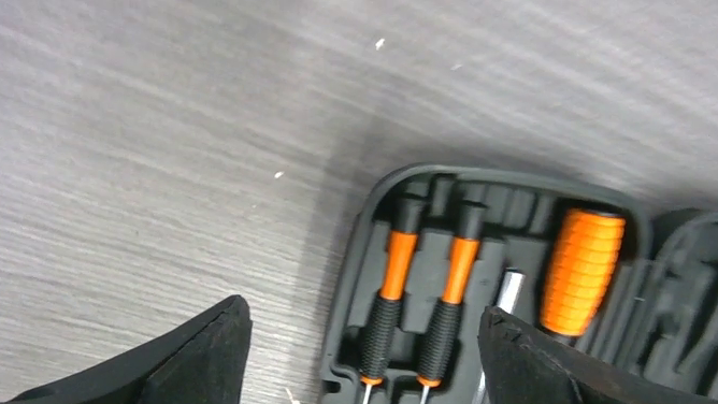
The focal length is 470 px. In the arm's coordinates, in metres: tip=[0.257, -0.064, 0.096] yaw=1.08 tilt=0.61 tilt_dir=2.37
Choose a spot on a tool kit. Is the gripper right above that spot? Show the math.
Tool kit: at (685, 293)
Spot straight below the gripper: (338, 259)
Gap right in the image ≈ 0.195 m
Gap up in the image ≈ -0.030 m
Image right, in the arm's axes = (cos(yaw), sin(yaw)) = (cos(1.08), sin(1.08)) = (0.471, 0.882)
Image up, in the arm's axes = (-sin(yaw), cos(yaw)) = (-0.882, 0.471)
Move = gap right * image right + gap up * image up = 0.195 * (0.471, 0.882) + (-0.030) * (-0.882, 0.471) = (0.118, 0.158) m
New position = tip + move = (0.257, -0.064) + (0.118, 0.158) = (0.375, 0.094) m
Distance to move = sqrt(0.118^2 + 0.158^2) = 0.197 m
Lined up (within 0.02 m)? 0.197 >= 0.02, so no
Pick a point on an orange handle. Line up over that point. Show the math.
Orange handle: at (586, 251)
Spot straight below the gripper: (338, 259)
Gap right in the image ≈ 0.116 m
Gap up in the image ≈ 0.002 m
Image right, in the arm's axes = (cos(yaw), sin(yaw)) = (cos(1.08), sin(1.08)) = (0.471, 0.882)
Image up, in the arm's axes = (-sin(yaw), cos(yaw)) = (-0.882, 0.471)
Move = gap right * image right + gap up * image up = 0.116 * (0.471, 0.882) + 0.002 * (-0.882, 0.471) = (0.053, 0.103) m
New position = tip + move = (0.257, -0.064) + (0.053, 0.103) = (0.310, 0.039) m
Distance to move = sqrt(0.053^2 + 0.103^2) = 0.116 m
Already lined up (within 0.02 m)? 0.116 >= 0.02, so no
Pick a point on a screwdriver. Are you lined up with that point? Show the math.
Screwdriver: at (377, 336)
Spot straight below the gripper: (338, 259)
Gap right in the image ≈ 0.018 m
Gap up in the image ≈ -0.037 m
Image right, in the arm's axes = (cos(yaw), sin(yaw)) = (cos(1.08), sin(1.08)) = (0.471, 0.882)
Image up, in the arm's axes = (-sin(yaw), cos(yaw)) = (-0.882, 0.471)
Move = gap right * image right + gap up * image up = 0.018 * (0.471, 0.882) + (-0.037) * (-0.882, 0.471) = (0.041, -0.002) m
New position = tip + move = (0.257, -0.064) + (0.041, -0.002) = (0.298, -0.066) m
Distance to move = sqrt(0.041^2 + (-0.002)^2) = 0.041 m
Lined up (within 0.02 m)? 0.041 >= 0.02, so no
